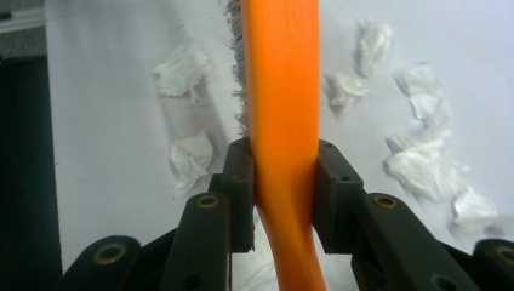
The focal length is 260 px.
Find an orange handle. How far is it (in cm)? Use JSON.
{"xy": [280, 22], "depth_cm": 7.7}
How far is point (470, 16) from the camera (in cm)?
29.2
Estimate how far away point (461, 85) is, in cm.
25.3
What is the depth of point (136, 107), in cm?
21.9
